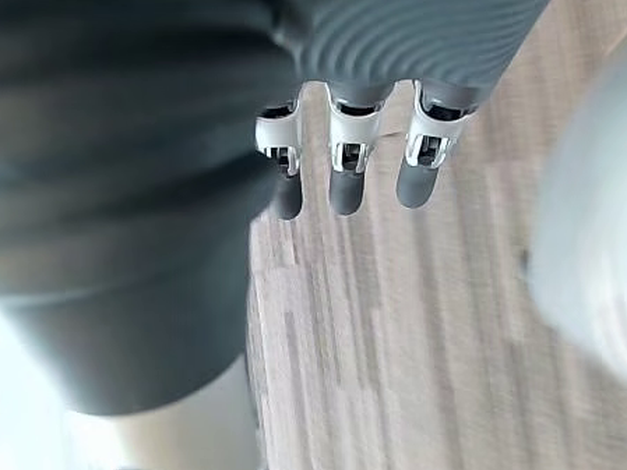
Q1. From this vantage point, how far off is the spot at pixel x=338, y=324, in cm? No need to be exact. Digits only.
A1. 76

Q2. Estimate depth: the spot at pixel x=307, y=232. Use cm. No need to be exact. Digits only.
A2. 80

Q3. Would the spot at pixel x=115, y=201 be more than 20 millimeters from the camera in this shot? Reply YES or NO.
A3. YES

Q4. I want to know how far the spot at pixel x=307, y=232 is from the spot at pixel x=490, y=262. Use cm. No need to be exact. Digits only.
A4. 34

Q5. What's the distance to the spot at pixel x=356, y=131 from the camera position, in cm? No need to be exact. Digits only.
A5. 15

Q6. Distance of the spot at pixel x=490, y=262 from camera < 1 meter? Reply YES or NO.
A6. YES

